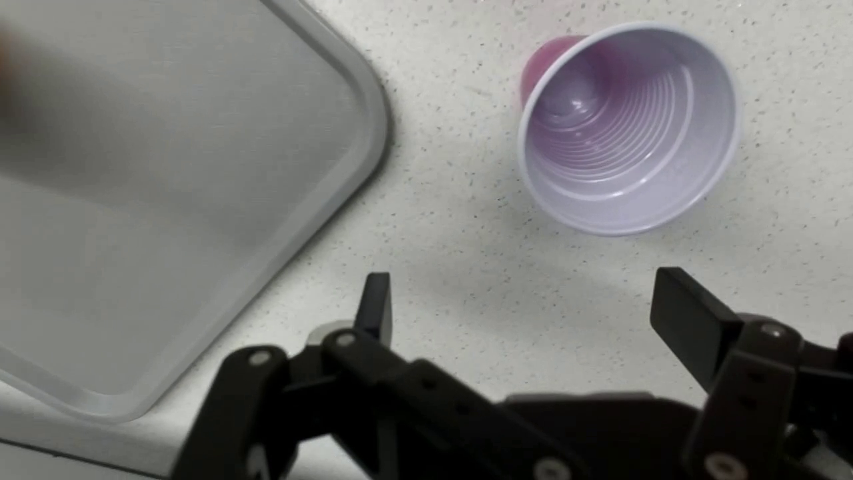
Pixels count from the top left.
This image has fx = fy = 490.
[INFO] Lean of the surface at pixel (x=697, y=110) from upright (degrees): 12
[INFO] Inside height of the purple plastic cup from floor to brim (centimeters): 11.6
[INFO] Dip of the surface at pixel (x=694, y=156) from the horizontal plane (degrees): 79
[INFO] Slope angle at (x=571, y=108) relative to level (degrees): 3
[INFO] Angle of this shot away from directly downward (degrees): 28
